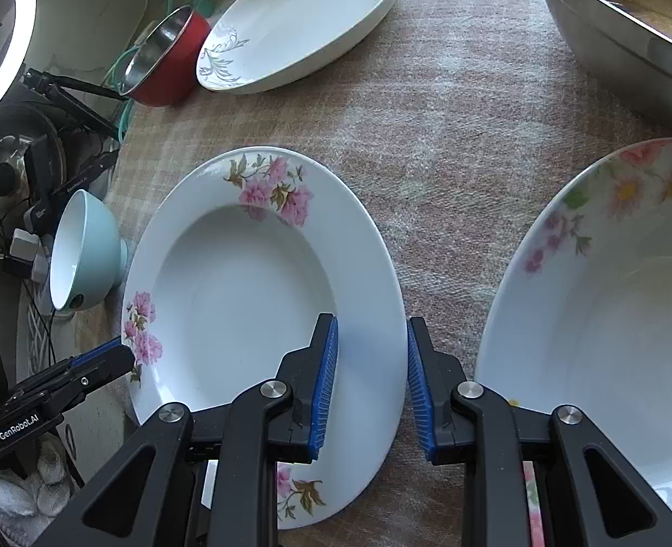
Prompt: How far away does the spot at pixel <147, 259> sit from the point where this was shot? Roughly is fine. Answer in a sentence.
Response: The spot at pixel <147, 259> lies at roughly 20 cm from the camera.

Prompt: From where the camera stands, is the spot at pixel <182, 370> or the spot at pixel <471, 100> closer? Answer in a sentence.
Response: Of the spot at pixel <182, 370> and the spot at pixel <471, 100>, the shallower in depth is the spot at pixel <471, 100>.

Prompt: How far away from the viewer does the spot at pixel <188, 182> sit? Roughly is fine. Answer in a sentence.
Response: The scene depth at the spot at pixel <188, 182> is 19 cm.

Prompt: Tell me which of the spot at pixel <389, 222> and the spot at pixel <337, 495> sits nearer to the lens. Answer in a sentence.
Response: In this photo, of the spot at pixel <389, 222> and the spot at pixel <337, 495>, the one closer to the camera is the spot at pixel <337, 495>.

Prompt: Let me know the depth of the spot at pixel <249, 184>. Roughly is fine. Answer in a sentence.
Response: From where the picture was taken, the spot at pixel <249, 184> is about 17 cm away.

